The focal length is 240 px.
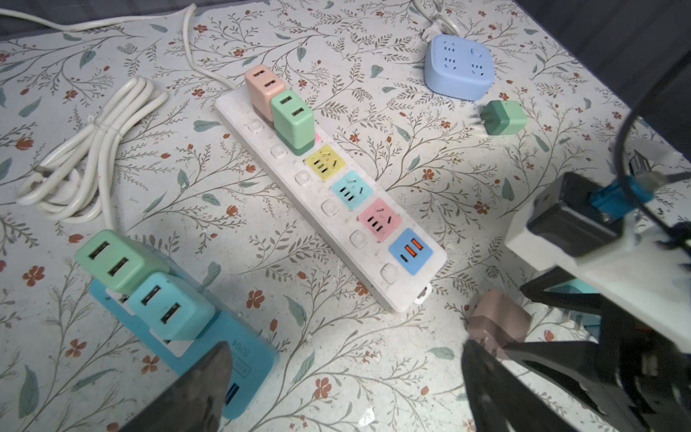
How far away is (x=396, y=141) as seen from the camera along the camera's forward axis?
329 millimetres

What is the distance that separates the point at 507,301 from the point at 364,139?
23.5 cm

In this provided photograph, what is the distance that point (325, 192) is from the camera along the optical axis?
25.2cm

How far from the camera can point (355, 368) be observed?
0.221 m

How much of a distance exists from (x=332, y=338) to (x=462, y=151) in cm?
28.0

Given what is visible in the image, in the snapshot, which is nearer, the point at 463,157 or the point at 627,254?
the point at 627,254

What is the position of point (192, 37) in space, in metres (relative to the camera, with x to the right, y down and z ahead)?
(-0.229, -0.248, 0.361)

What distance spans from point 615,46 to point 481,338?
2.004 feet

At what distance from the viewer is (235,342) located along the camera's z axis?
0.191m

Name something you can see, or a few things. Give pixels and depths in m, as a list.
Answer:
- blue adapter block [149, 299]: 0.158 m

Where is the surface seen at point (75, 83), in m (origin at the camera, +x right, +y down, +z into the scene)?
(-0.341, -0.156, 0.306)

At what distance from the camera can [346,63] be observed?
14.85 inches

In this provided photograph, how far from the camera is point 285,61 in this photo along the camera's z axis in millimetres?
365

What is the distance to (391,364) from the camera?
0.739ft

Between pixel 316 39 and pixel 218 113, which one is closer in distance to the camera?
pixel 218 113

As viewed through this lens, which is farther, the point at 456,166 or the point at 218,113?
the point at 456,166

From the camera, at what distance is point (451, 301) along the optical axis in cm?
25.4

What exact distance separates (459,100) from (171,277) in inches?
16.36
